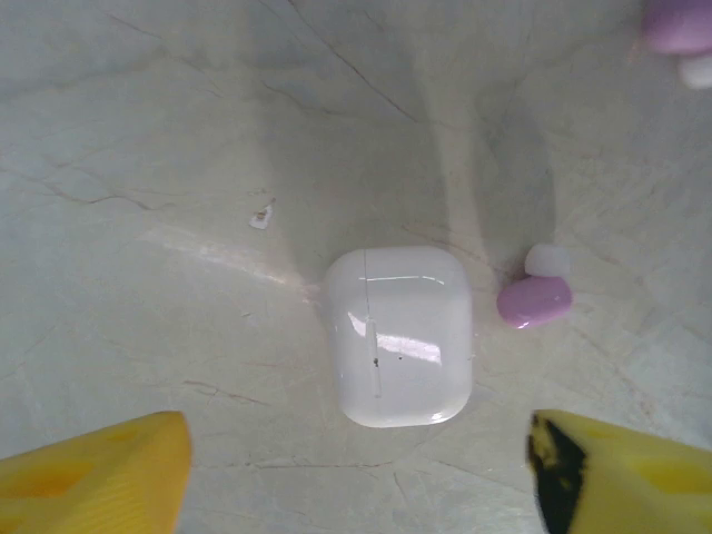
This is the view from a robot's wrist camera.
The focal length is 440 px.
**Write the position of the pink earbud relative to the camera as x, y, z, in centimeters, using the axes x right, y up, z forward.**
(5.4, -0.8, 12.8)

